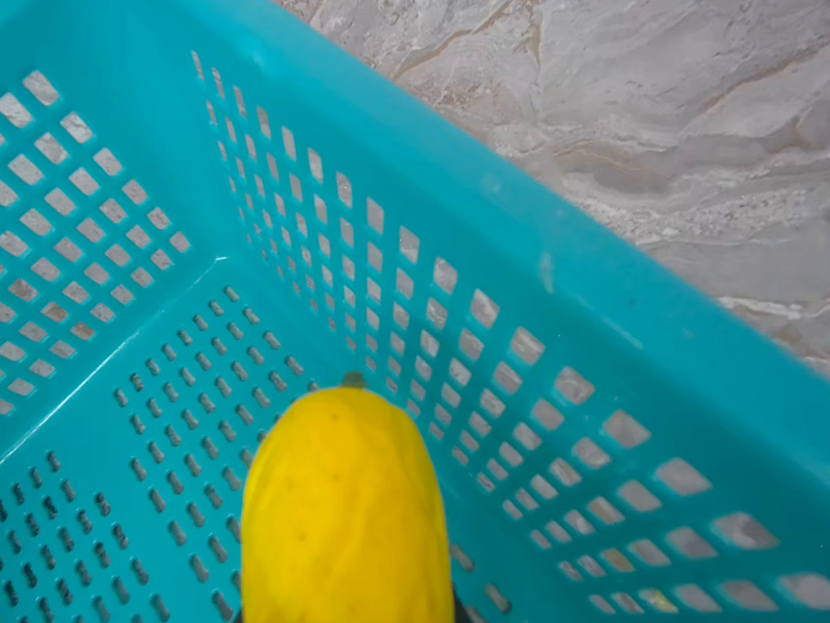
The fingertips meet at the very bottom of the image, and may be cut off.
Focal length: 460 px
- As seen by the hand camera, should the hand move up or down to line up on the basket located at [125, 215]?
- up
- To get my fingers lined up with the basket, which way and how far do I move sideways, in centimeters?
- left 9.2cm
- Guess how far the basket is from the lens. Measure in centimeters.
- ~18.3cm
